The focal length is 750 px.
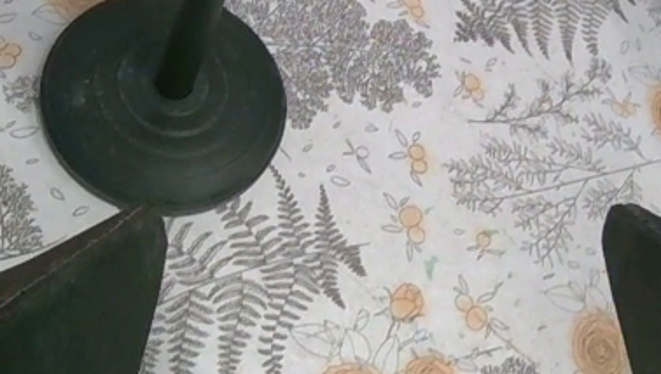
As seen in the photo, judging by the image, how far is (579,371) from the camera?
0.393 metres

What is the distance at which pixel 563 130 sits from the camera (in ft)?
1.444

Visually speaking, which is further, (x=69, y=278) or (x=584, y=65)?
(x=584, y=65)

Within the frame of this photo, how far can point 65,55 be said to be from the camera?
34.2 cm

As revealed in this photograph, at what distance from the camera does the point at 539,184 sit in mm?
422

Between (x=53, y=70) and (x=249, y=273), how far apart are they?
0.411 feet

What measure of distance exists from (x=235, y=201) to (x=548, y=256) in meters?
0.173

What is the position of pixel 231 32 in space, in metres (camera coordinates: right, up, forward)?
(-0.048, 0.077, 0.370)

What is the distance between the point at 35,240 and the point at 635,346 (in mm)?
266

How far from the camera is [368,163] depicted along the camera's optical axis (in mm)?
391

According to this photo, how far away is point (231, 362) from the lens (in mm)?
341

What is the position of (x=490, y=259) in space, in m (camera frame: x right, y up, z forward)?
(0.085, -0.038, 0.397)

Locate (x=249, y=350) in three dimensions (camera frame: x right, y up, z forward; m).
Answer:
(-0.035, -0.071, 0.344)

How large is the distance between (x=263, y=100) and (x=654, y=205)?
24.9 centimetres

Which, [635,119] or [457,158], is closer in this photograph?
[457,158]

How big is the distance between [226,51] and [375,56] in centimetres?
9.0

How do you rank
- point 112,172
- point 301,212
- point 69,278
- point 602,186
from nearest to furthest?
1. point 69,278
2. point 112,172
3. point 301,212
4. point 602,186

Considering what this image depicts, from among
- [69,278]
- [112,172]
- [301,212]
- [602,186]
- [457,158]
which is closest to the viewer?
[69,278]

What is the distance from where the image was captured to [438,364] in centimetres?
37.0

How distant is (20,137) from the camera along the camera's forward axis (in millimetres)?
341

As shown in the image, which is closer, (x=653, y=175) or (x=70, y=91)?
(x=70, y=91)

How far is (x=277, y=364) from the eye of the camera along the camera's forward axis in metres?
0.346

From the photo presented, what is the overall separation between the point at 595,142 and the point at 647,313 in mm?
343
